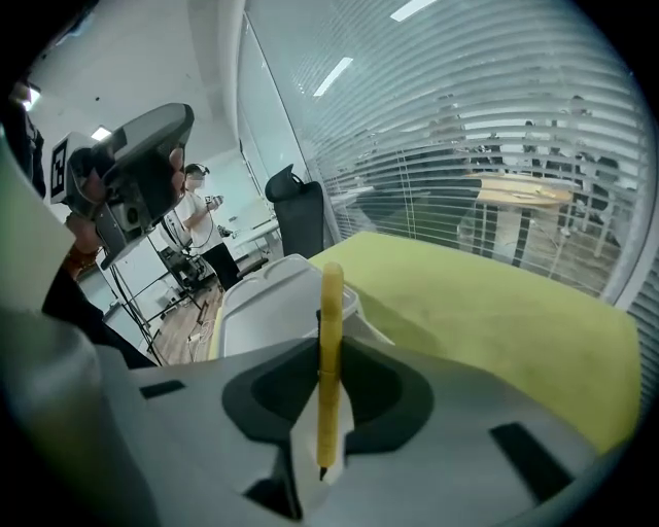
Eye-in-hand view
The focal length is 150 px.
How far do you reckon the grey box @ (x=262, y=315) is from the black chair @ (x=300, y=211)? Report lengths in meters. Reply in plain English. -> It comes to 0.69 m.
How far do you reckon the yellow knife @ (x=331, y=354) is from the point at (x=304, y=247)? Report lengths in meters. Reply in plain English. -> It comes to 0.82 m.
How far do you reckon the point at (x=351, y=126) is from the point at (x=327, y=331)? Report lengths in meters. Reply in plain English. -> It comes to 0.55 m.
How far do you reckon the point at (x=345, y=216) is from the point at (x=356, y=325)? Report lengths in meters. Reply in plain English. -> It comes to 0.62 m.
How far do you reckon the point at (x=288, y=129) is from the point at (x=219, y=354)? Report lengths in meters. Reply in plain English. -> It comes to 0.96 m.
